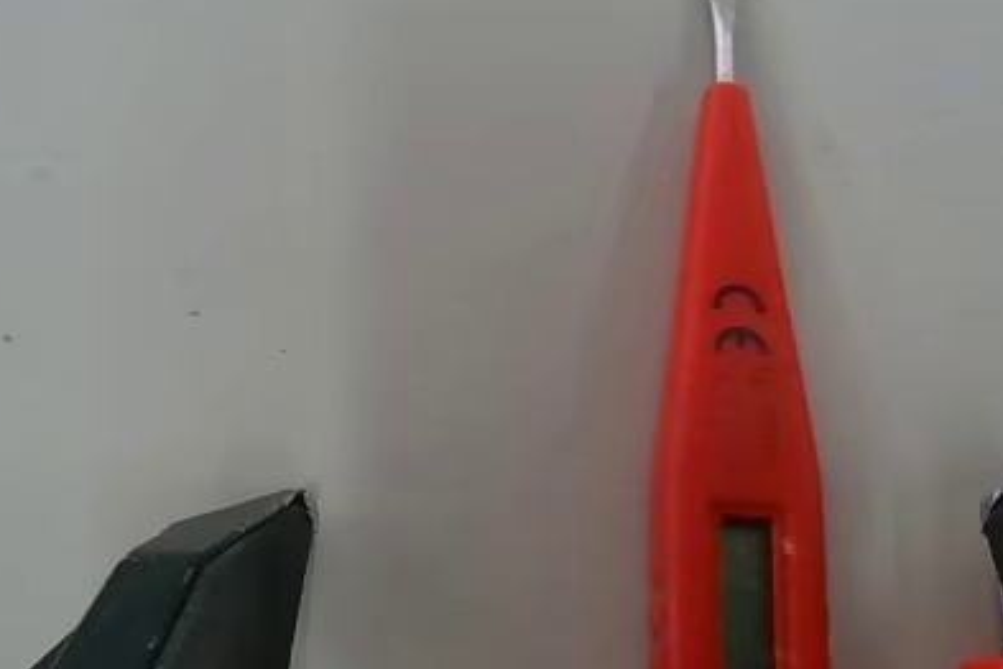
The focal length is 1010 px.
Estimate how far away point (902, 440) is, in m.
0.11
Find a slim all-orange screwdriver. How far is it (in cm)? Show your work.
Location: (738, 547)
Endpoints: (654, 510), (820, 510)
Apparent span = 820 - 654 = 166 px
Actual span ≈ 1.7 cm
Distance from the camera = focal length · actual span / apparent span = 1010 · 1.7 / 166 = 10.3 cm
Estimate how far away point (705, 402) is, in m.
0.10
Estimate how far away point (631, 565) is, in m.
0.10
